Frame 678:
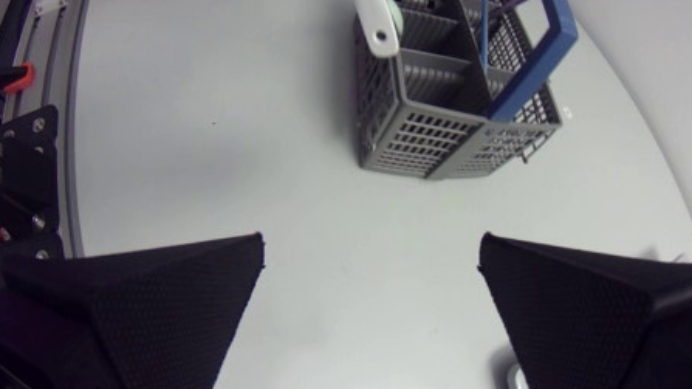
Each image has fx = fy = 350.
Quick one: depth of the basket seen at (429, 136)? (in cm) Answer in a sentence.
The basket seen at (429, 136) lies at roughly 26.2 cm from the camera.
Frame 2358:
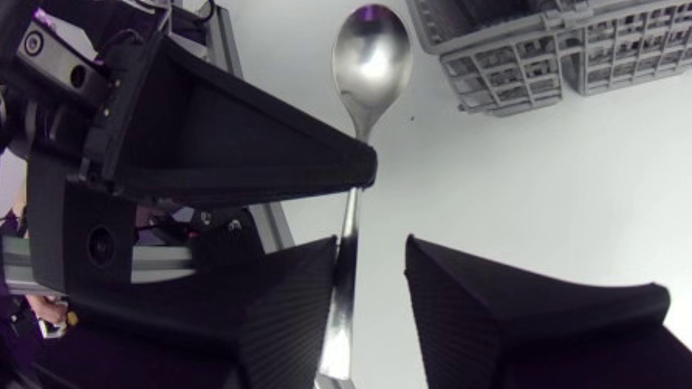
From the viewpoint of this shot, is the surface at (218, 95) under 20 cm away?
yes
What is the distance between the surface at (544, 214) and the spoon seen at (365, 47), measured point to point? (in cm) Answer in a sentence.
distance from the surface at (544, 214) to the spoon seen at (365, 47) is roughly 16.4 cm
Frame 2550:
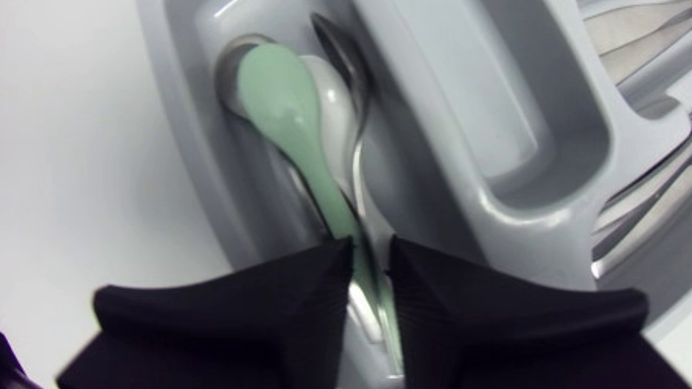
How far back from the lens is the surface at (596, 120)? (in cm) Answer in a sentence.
Measured from the camera, the surface at (596, 120) is 8.0 cm away.
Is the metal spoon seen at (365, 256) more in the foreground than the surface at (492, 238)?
no
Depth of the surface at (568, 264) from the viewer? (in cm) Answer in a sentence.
The z-distance from the camera to the surface at (568, 264) is 8.4 cm.
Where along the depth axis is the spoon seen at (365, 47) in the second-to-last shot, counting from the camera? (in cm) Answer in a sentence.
The spoon seen at (365, 47) in the second-to-last shot has a depth from the camera of 10.8 cm.
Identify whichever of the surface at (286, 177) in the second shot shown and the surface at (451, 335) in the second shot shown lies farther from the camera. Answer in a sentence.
Between the surface at (286, 177) in the second shot shown and the surface at (451, 335) in the second shot shown, the greater distance from the camera belongs to the surface at (286, 177) in the second shot shown.
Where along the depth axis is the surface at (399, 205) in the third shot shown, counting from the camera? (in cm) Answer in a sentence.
The depth of the surface at (399, 205) in the third shot shown is 12.1 cm.
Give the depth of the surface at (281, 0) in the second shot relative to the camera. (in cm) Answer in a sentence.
Relative to the camera, the surface at (281, 0) in the second shot sits at a depth of 36.8 cm.
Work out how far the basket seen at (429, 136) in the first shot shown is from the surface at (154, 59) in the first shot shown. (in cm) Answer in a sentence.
A straight line from the basket seen at (429, 136) in the first shot shown to the surface at (154, 59) in the first shot shown would be 29.6 cm long.
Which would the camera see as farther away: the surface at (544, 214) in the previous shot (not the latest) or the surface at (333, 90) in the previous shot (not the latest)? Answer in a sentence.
Out of the surface at (544, 214) in the previous shot (not the latest) and the surface at (333, 90) in the previous shot (not the latest), the one further from the camera is the surface at (333, 90) in the previous shot (not the latest).
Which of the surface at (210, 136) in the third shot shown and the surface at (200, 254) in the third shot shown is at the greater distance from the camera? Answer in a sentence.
Of the two, the surface at (210, 136) in the third shot shown and the surface at (200, 254) in the third shot shown, the farther is the surface at (200, 254) in the third shot shown.
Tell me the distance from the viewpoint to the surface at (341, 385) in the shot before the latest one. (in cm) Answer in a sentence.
The surface at (341, 385) in the shot before the latest one appears at a camera distance of 26.6 cm.
